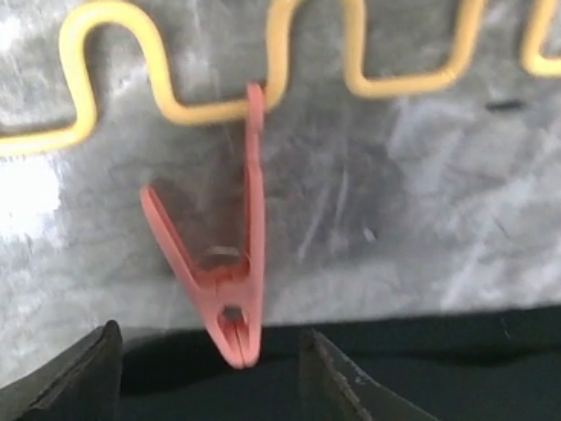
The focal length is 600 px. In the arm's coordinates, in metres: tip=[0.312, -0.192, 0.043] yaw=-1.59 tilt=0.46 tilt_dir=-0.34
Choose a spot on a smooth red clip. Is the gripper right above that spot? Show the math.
Smooth red clip: at (226, 293)
Where the gripper would land: (202, 306)
Error right in the picture: about 0.007 m
Error up in the picture: about 0.003 m
Picture right, in the arm's axes = (cos(yaw), sin(yaw)) = (cos(-1.59), sin(-1.59)) = (-0.019, -1.000)
Picture up, in the arm's axes = (-sin(yaw), cos(yaw)) = (1.000, -0.019)
Move = error right * picture right + error up * picture up = 0.007 * (-0.019, -1.000) + 0.003 * (1.000, -0.019) = (0.003, -0.007) m
Target = tip + move = (0.312, -0.192) + (0.003, -0.007) = (0.315, -0.199) m
Length of the move = sqrt(0.003^2 + (-0.007)^2) = 0.008 m
Lined up (within 0.02 m)? 0.008 < 0.02, so yes
